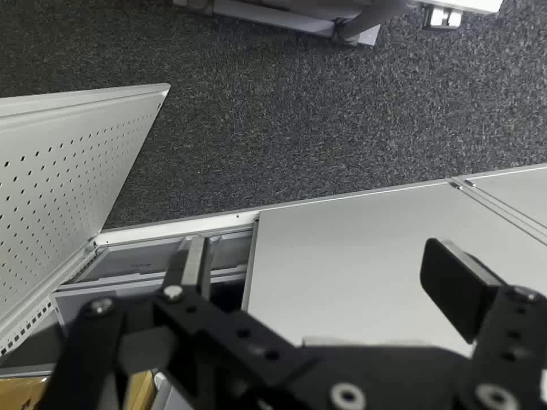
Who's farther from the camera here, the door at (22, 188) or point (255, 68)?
Point (255, 68).
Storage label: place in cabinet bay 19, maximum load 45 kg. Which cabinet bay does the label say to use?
Bay 19
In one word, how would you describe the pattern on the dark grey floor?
Speckled
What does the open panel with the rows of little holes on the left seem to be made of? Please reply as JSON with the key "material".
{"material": "metal"}
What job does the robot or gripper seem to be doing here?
It seems to be reaching toward a cabinet that has one door open.
